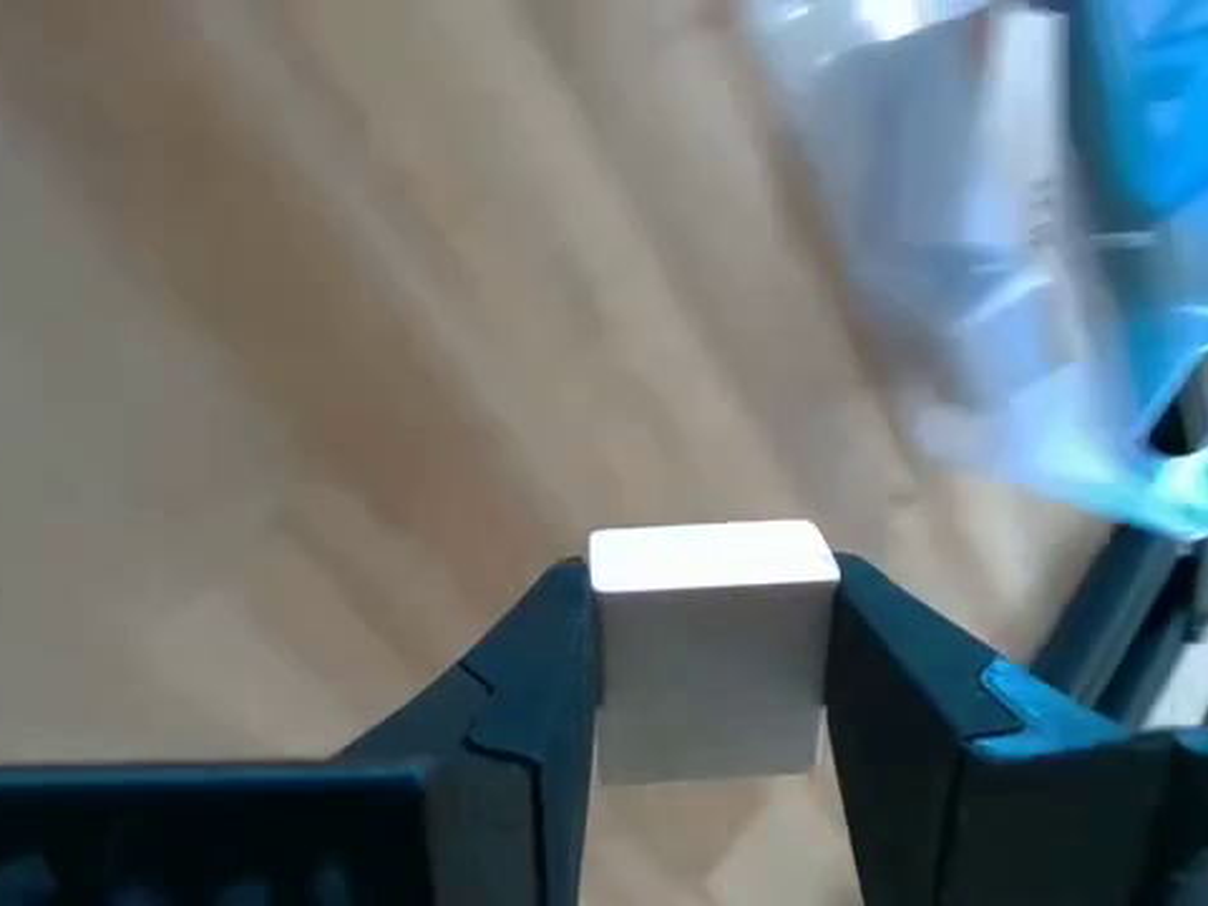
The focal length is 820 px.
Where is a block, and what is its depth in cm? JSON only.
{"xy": [715, 592], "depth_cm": 9.5}
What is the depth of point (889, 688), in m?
0.076
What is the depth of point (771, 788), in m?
0.258
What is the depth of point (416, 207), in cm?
16.9
